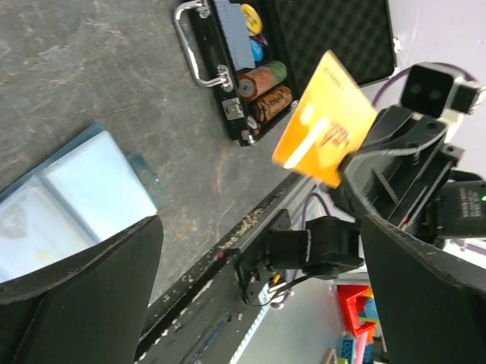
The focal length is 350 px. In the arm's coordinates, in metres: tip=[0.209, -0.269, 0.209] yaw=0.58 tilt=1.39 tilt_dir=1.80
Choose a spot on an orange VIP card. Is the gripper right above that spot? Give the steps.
Orange VIP card: pixel (334, 115)
Spot straight below the gripper: (20, 248)
Offset right in the image ≈ 0.035 m
Offset up in the image ≈ 0.062 m
Image right, in the arm's axes = (cos(yaw), sin(yaw)) = (cos(0.58), sin(0.58)) = (0.836, 0.548)
Image up, in the arm's axes = (-sin(yaw), cos(yaw)) = (-0.548, 0.836)
Move = offset right × image right + offset up × image up = 0.035 × (0.836, 0.548) + 0.062 × (-0.548, 0.836) = (-0.005, 0.071) m
Target = tip + move = (0.209, -0.269) + (-0.005, 0.071) = (0.204, -0.198) m
Length of the move = √((-0.005)² + 0.071²) = 0.071 m
Lined up (within 0.02 m)? 0.071 ≥ 0.02, so no
